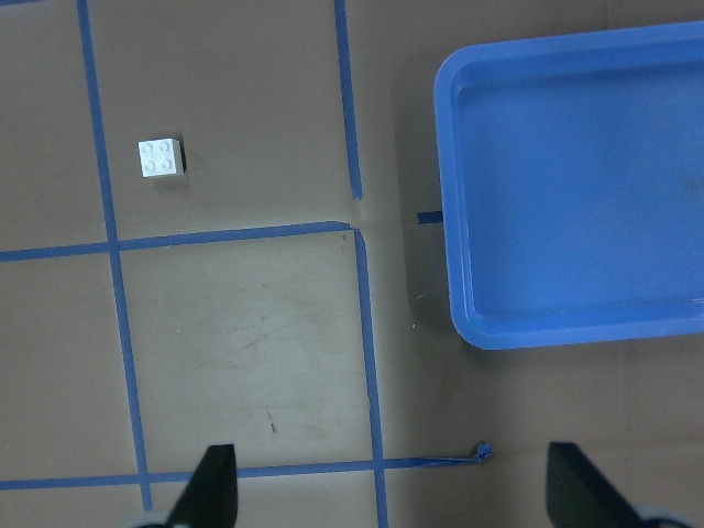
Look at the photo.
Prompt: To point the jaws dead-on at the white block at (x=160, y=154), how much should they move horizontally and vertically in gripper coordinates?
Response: Left by 19.4 cm, then up by 12.4 cm

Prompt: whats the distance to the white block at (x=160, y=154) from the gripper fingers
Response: Around 39.7 cm

